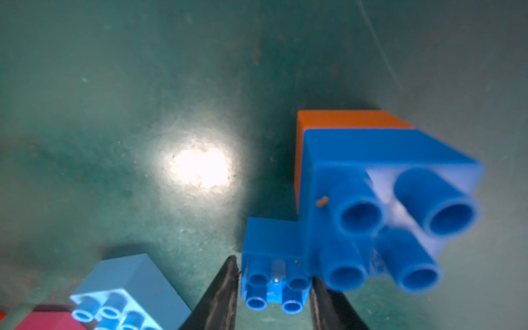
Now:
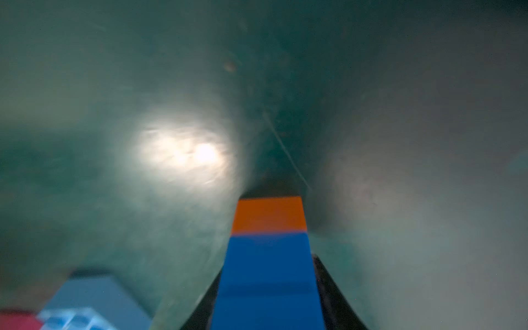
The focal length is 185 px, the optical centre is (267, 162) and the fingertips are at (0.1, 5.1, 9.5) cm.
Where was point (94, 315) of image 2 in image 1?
[128, 299]
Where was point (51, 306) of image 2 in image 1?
[81, 291]
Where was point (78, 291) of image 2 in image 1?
[110, 272]
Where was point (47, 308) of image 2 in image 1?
[77, 293]
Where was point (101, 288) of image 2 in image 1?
[134, 268]
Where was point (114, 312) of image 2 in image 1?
[149, 298]
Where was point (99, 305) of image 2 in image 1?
[133, 289]
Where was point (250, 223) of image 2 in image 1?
[328, 121]
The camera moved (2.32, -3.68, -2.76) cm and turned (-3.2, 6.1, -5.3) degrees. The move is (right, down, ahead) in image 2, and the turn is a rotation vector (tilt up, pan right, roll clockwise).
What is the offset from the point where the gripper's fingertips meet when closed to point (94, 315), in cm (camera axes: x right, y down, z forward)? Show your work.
Same point in image 1: (128, 299)
Lens distortion: small, but non-square pixels can throw off triangulation
Estimated depth ≈ 11.7 cm
Right of the camera ≈ -10.9 cm
Down from the camera ≈ 9.0 cm
From the fingertips = (right, down, depth) - fingertips = (-10.9, 9.0, 11.7) - (0.1, 5.1, 9.5) = (-11.0, 3.9, 2.2) cm
Between the fingers? no
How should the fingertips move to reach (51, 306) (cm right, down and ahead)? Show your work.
Same point in image 1: (81, 291)
Lens distortion: small, but non-square pixels can throw off triangulation
Estimated depth ≈ 11.7 cm
Right of the camera ≈ -13.7 cm
Down from the camera ≈ 8.5 cm
From the fingertips = (right, down, depth) - fingertips = (-13.7, 8.5, 11.7) - (0.1, 5.1, 9.5) = (-13.8, 3.4, 2.2) cm
Between the fingers? no
